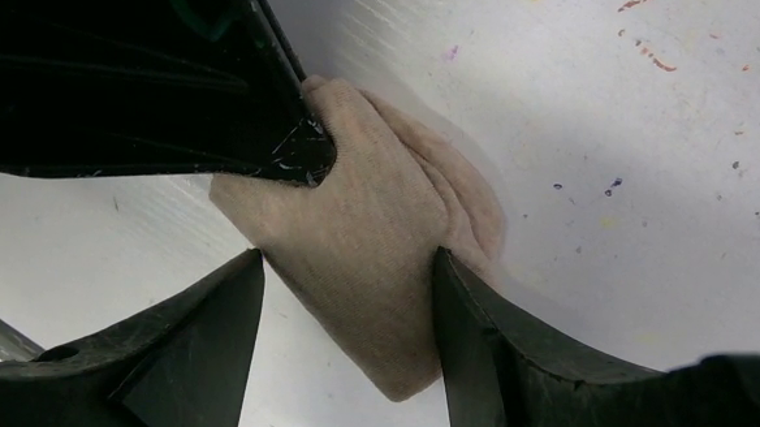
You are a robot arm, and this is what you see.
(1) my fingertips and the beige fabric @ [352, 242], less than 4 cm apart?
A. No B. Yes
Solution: B
